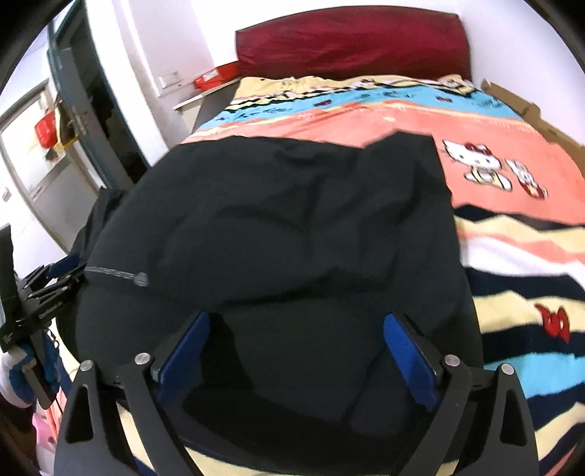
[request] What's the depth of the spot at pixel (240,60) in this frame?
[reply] It's 105.2 cm away.
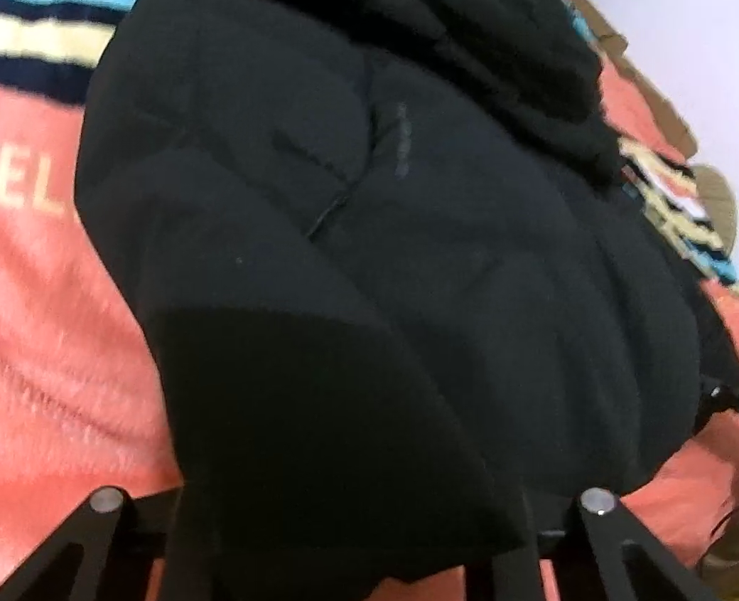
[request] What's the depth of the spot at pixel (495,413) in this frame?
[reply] It's 14.9 cm away.
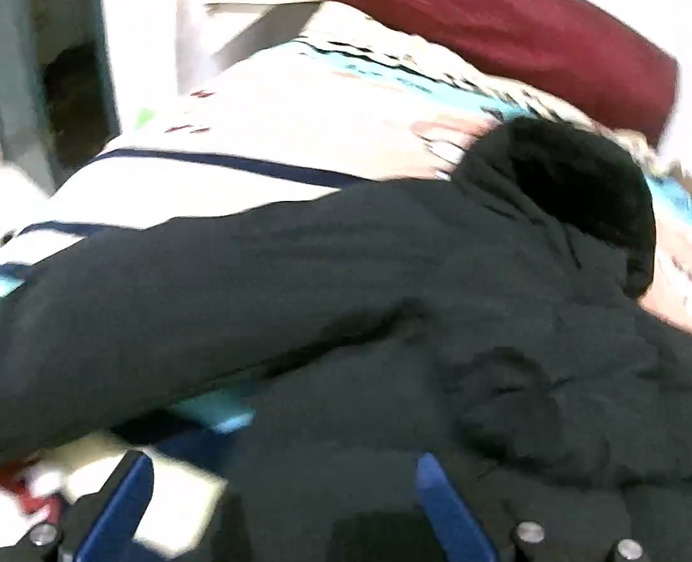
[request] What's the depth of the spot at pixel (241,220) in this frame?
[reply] It's 25.6 cm away.
